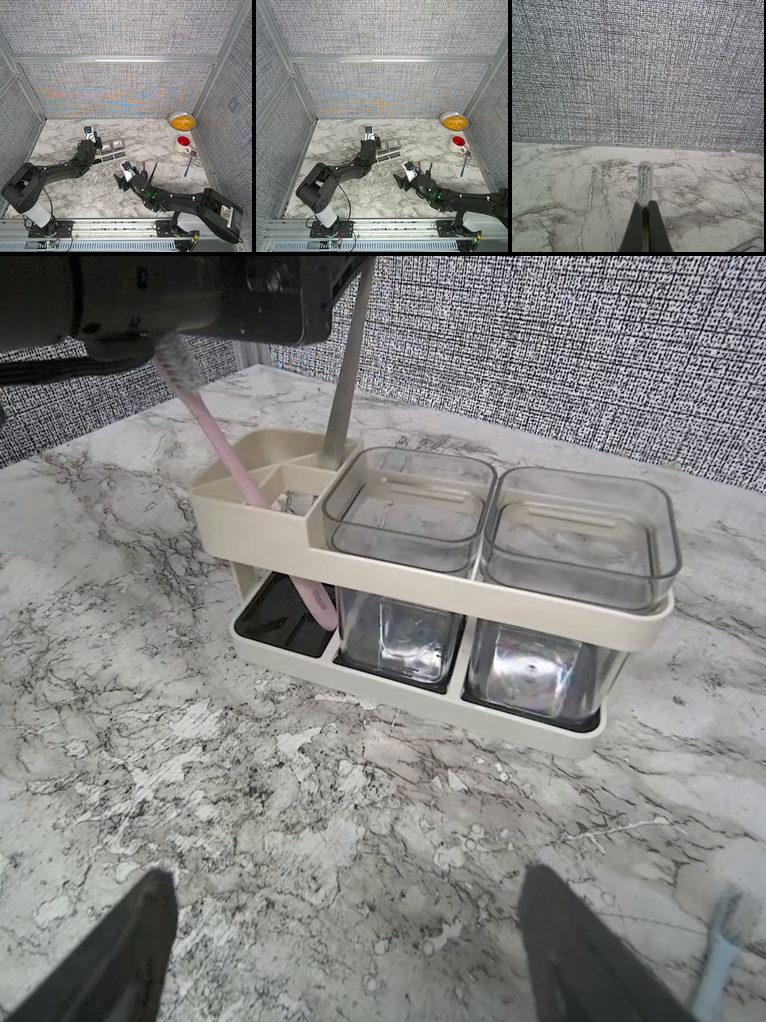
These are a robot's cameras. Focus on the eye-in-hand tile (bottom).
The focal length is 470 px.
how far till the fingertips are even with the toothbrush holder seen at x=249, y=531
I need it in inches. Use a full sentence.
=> Depth-wise, along the approach, the toothbrush holder seen at x=249, y=531 lies in front of the fingers by 6.5 inches.
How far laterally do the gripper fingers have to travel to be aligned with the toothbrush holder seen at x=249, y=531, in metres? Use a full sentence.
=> The left-right offset of the toothbrush holder seen at x=249, y=531 with respect to the end effector is 0.051 metres to the left.
